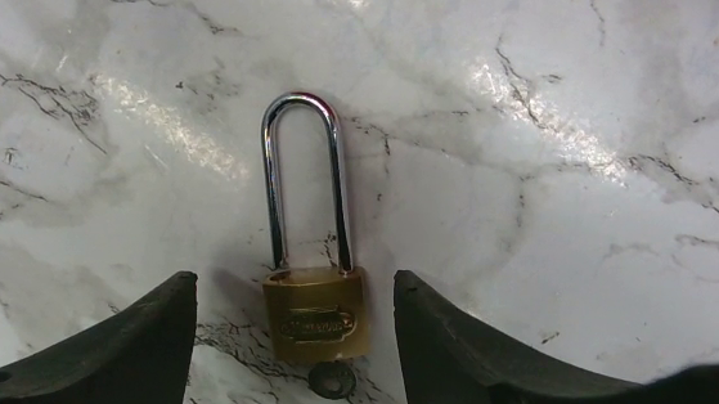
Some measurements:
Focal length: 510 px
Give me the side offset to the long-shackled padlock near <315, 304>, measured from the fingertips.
Right 0.006 metres.
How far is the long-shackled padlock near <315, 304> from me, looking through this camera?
About 0.150 metres.
